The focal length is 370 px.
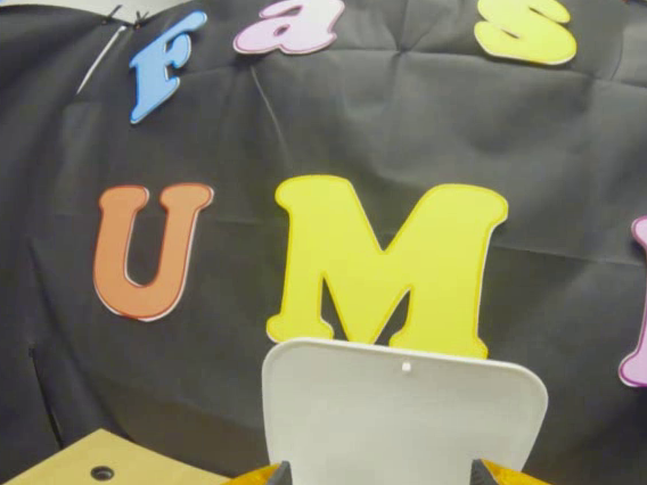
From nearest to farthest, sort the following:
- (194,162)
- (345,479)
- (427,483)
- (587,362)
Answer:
(427,483) < (345,479) < (587,362) < (194,162)

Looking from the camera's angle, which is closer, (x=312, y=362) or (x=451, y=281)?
(x=312, y=362)

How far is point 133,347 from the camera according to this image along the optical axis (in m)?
0.67

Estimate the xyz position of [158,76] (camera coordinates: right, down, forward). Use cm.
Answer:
(-42.2, -48.2, 74.7)

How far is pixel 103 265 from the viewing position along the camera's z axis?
711 millimetres

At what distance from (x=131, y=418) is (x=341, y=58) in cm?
96.1

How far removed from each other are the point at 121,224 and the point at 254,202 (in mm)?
338

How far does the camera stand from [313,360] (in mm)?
221

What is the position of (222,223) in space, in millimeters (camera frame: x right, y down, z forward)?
(-180, -43, 635)

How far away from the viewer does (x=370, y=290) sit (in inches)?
21.13

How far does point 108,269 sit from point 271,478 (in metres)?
0.74

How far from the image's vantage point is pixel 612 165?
1.418 ft

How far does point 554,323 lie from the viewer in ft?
1.44

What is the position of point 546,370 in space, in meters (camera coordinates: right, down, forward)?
(0.323, 0.204, 0.428)

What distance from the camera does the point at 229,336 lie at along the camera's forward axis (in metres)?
0.60

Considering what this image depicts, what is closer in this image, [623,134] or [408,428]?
[408,428]

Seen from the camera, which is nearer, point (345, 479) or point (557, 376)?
point (345, 479)

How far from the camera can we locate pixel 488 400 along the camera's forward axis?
7.43 inches

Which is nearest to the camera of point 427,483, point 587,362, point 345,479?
point 427,483

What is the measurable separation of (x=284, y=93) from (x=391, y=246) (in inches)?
15.02

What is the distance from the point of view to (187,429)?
0.62 meters

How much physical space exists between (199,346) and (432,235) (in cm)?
45.8

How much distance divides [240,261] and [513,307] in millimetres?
444
